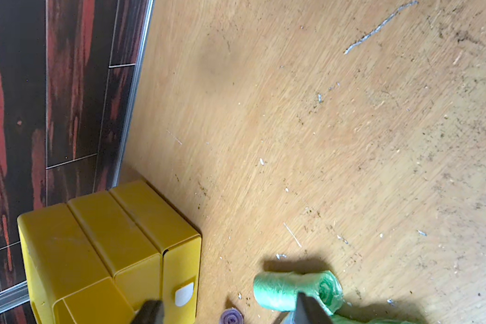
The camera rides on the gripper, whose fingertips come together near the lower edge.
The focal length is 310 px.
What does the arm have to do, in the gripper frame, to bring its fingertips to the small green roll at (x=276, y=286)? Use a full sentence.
Measured from the fingertips in gripper coordinates, the small green roll at (x=276, y=286) lies 61 millimetres right, 216 millimetres down and 189 millimetres forward.
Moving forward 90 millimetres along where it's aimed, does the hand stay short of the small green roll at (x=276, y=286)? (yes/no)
Yes.
